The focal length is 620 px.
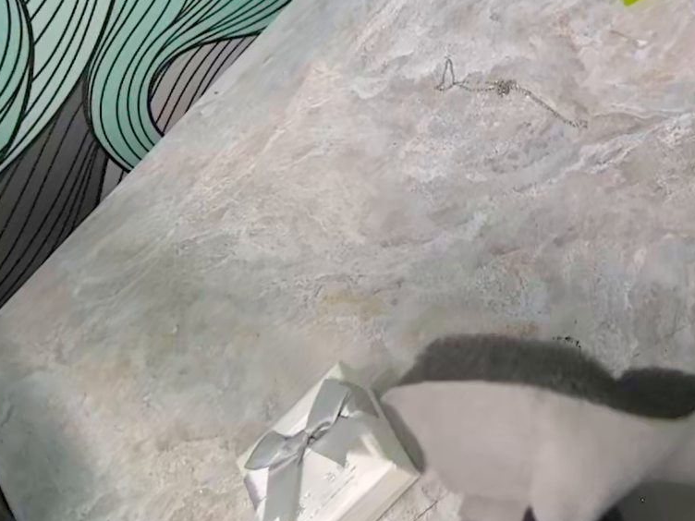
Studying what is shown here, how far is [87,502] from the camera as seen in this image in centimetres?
49.2

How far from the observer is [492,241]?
40.3 cm

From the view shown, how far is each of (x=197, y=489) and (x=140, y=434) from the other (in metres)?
0.067

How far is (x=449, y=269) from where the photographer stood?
0.412m

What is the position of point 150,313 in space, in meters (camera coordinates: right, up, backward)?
(-0.134, -0.033, -0.551)

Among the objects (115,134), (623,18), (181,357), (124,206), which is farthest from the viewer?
(115,134)

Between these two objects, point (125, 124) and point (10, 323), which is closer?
point (10, 323)

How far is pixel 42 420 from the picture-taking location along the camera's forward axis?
556mm

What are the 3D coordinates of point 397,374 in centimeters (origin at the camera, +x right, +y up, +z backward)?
(3.4, -6.4, -40.0)

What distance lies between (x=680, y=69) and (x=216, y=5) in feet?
1.646

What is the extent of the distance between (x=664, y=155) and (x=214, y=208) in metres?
0.366

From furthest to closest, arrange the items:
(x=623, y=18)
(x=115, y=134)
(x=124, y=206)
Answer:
(x=115, y=134) > (x=124, y=206) > (x=623, y=18)

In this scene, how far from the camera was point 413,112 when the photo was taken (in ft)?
1.630

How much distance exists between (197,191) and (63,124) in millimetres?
167

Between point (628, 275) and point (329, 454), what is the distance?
0.606 ft

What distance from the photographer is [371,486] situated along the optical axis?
33.9cm

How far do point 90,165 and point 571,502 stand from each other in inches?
27.39

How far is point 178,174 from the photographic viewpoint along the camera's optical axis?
622mm

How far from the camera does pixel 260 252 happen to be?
51.6 cm

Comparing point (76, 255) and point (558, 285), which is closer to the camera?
point (558, 285)

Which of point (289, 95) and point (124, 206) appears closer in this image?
point (289, 95)

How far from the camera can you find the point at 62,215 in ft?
2.346

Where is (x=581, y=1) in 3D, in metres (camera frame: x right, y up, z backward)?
(0.180, 0.191, -0.452)
